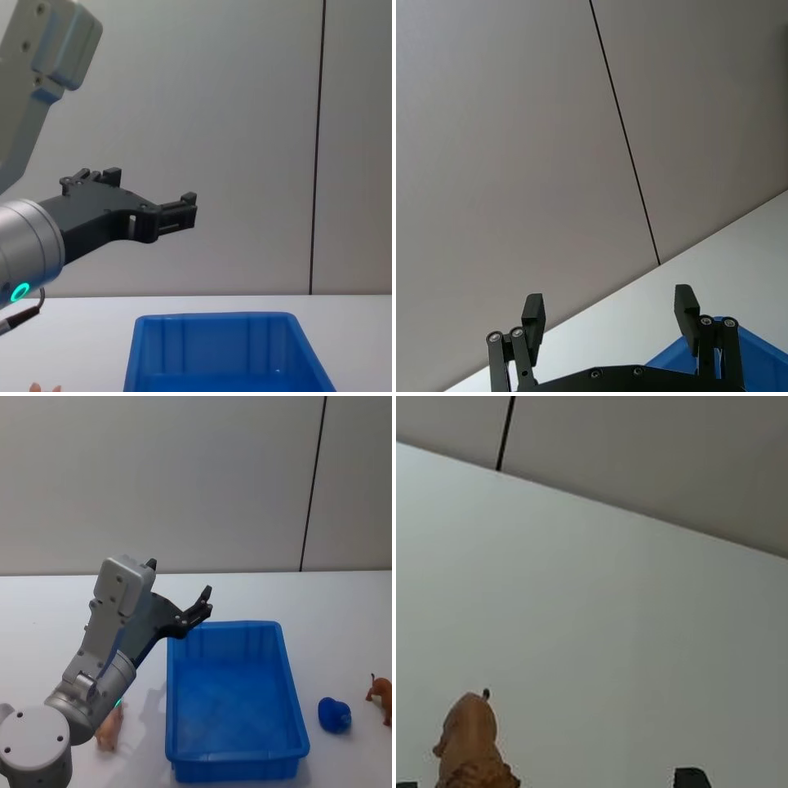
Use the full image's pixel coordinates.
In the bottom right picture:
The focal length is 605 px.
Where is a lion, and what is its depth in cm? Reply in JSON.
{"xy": [474, 779], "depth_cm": 22.3}
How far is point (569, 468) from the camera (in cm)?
56.5
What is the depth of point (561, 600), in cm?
44.0
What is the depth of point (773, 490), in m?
0.539
